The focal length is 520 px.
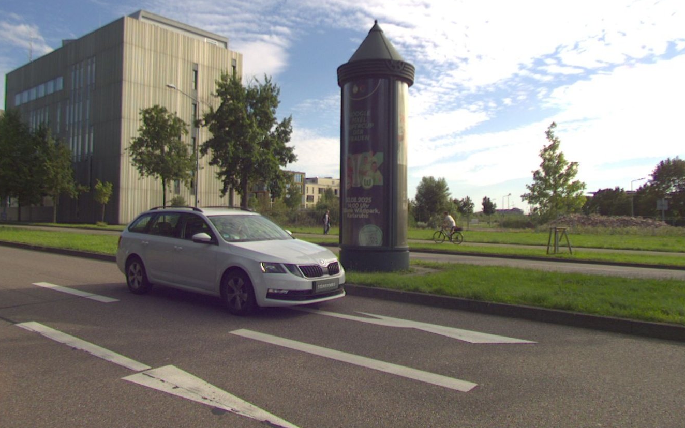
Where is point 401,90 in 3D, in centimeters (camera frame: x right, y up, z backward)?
(124, 255, -1096)

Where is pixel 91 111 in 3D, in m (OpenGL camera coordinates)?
(-31.14, 12.35, -61.76)

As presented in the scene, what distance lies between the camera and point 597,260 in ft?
64.7

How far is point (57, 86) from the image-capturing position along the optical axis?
6859 cm

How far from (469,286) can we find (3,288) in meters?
8.35

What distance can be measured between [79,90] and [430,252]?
2284 inches

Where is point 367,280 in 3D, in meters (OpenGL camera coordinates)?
(0.42, -1.11, -8.89)

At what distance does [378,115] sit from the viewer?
1072cm

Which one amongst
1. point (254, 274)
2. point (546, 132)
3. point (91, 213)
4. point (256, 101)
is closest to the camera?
point (254, 274)

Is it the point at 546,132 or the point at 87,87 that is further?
the point at 87,87

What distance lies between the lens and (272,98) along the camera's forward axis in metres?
32.8

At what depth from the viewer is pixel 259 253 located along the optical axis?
7.23 meters

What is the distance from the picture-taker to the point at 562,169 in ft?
69.4

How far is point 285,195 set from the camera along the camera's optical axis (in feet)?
106

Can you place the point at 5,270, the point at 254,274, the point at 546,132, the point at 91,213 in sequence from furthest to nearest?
1. the point at 91,213
2. the point at 546,132
3. the point at 5,270
4. the point at 254,274

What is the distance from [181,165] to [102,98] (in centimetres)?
2956

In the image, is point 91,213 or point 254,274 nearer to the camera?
point 254,274

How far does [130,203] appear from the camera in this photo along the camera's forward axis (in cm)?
5809

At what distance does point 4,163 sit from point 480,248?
52.3 metres

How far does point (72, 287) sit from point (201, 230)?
368 cm

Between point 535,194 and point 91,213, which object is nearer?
point 535,194

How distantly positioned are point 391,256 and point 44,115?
75363 mm

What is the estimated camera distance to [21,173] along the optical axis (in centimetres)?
5782
